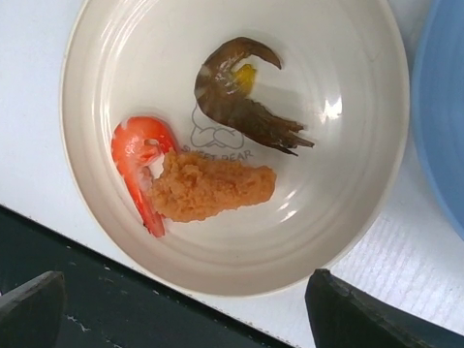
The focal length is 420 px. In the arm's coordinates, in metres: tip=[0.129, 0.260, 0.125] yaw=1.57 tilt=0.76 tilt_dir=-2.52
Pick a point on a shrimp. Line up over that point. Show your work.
Shrimp: pixel (227, 106)
Where the gripper would land: (278, 213)
Gap right in the image ≈ -0.029 m
Gap up in the image ≈ 0.059 m
Image right, in the arm's axes = (cos(yaw), sin(yaw)) = (cos(1.57), sin(1.57)) = (0.001, 1.000)
Image up, in the arm's axes = (-sin(yaw), cos(yaw)) = (-1.000, 0.001)
Move = gap right × image right + gap up × image up = -0.029 × (0.001, 1.000) + 0.059 × (-1.000, 0.001) = (-0.059, -0.029) m
Goal = tip + move = (0.129, 0.260) + (-0.059, -0.029) = (0.070, 0.231) m
Length of the move = √((-0.059)² + (-0.029)²) = 0.066 m
Lined up before the move (within 0.02 m)? 0.066 ≥ 0.02, so no
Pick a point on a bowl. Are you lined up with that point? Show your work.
Bowl: pixel (147, 35)
Where the gripper would land: (278, 213)
Gap right in the image ≈ -0.083 m
Gap up in the image ≈ 0.099 m
Image right, in the arm's axes = (cos(yaw), sin(yaw)) = (cos(1.57), sin(1.57)) = (0.001, 1.000)
Image up, in the arm's axes = (-sin(yaw), cos(yaw)) = (-1.000, 0.001)
Move = gap right × image right + gap up × image up = -0.083 × (0.001, 1.000) + 0.099 × (-1.000, 0.001) = (-0.099, -0.083) m
Goal = tip + move = (0.129, 0.260) + (-0.099, -0.083) = (0.030, 0.177) m
Length of the move = √((-0.099)² + (-0.083)²) = 0.129 m
Lined up (within 0.02 m)? 0.129 ≥ 0.02, so no
